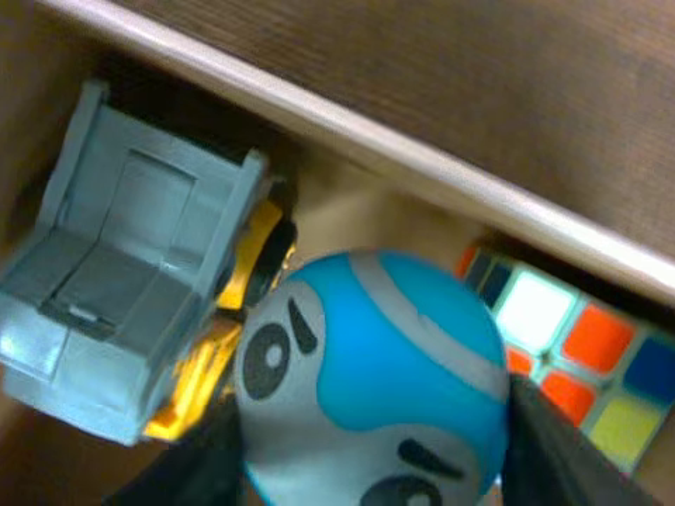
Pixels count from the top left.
By my estimate, the multicoloured puzzle cube @ x=588, y=353 is 0.119 meters from the camera.
The estimated depth of the spot at x=426, y=158 from the camera is 0.075 meters.
The range from the camera to the grey tipper bed @ x=125, y=323 is 0.107 meters.
The estimated depth of the spot at x=139, y=234 from the camera is 0.113 meters.
The scene depth at the spot at x=619, y=328 is 0.118 meters.
From where the picture was taken, the spot at x=515, y=435 is about 0.080 meters away.
